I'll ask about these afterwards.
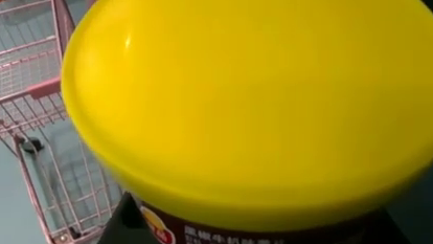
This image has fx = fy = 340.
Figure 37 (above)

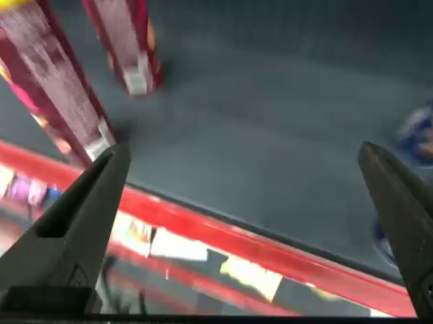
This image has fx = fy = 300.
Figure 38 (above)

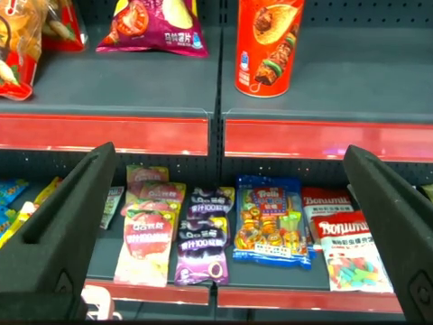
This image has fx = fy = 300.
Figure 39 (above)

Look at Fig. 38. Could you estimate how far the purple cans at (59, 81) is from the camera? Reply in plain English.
That's 24 cm.
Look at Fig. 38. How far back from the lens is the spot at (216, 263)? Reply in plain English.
Maybe 70 cm.
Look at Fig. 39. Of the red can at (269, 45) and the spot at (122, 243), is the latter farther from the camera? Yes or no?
yes
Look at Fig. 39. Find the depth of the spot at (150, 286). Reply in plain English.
Depth: 58 cm.
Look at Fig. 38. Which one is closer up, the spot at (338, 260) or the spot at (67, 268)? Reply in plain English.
Pretty sure it's the spot at (67, 268).
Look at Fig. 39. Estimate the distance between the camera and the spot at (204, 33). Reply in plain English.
Roughly 49 cm from the viewpoint.
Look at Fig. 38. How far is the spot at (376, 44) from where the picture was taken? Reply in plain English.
I'd say 40 cm.
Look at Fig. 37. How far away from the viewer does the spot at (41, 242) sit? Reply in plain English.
117 cm, roughly.
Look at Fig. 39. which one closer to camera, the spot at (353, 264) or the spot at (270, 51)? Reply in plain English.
It's the spot at (270, 51).
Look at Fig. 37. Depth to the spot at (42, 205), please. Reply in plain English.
126 cm from the camera.
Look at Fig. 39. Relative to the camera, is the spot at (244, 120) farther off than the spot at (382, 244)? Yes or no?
yes
